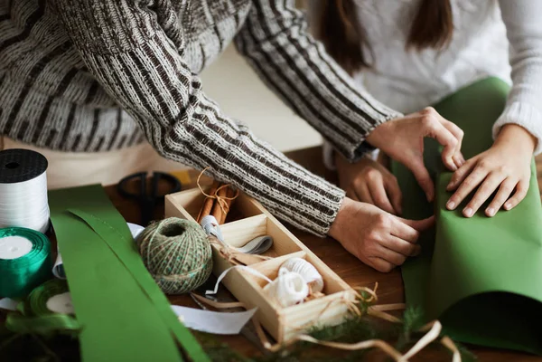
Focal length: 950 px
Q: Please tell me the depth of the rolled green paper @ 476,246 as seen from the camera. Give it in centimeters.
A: Looks like 122.1 centimeters.
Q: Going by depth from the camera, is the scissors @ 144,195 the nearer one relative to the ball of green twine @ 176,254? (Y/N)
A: N
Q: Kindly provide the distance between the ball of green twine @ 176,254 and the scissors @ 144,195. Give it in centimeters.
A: The distance is about 28.7 centimeters.
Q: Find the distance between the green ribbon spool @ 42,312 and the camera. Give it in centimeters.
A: 113.5 centimeters from the camera.
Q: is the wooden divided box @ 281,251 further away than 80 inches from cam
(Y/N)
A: N
